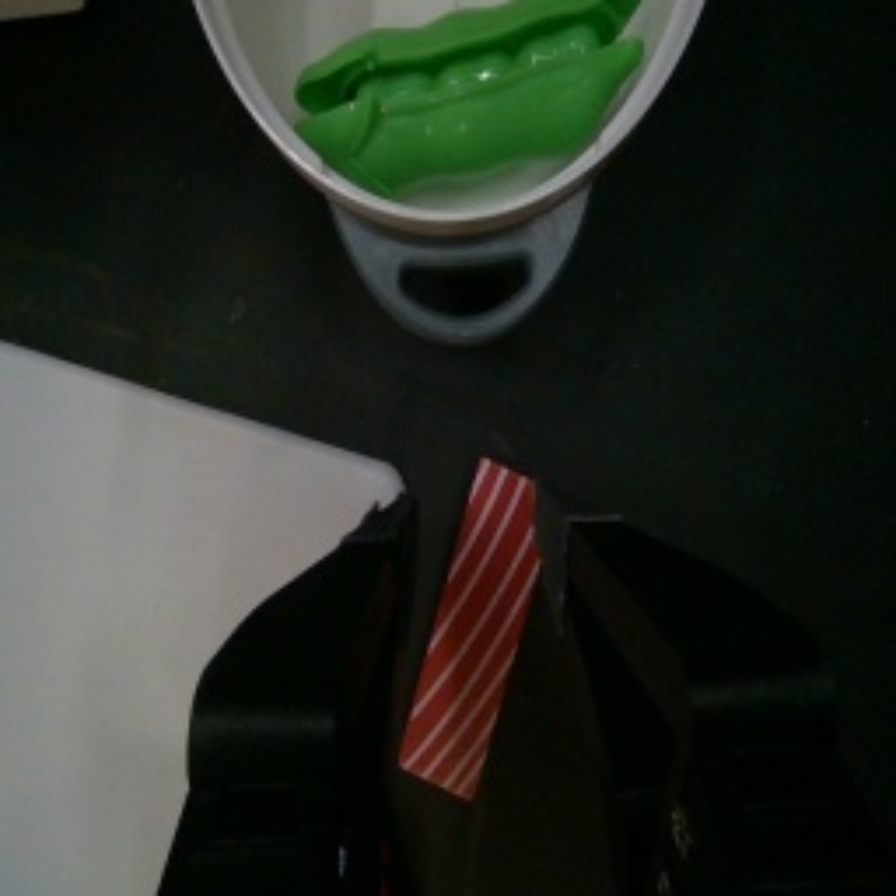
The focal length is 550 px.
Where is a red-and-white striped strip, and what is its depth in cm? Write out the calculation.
Position in the image: (467, 649)
Opposite edges: (434, 618), (518, 641)
Apparent size = √((518 - 434)² + (641 - 618)²) = 87 px
Actual size ≈ 2.5 cm
Distance from the camera = focal length × actual size / apparent size = 550 × 2.5 / 87 = 15.8 cm
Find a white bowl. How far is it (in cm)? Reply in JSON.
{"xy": [449, 253], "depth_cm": 12.1}
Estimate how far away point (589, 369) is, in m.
0.166
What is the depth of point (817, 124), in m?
0.161
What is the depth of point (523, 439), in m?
0.167
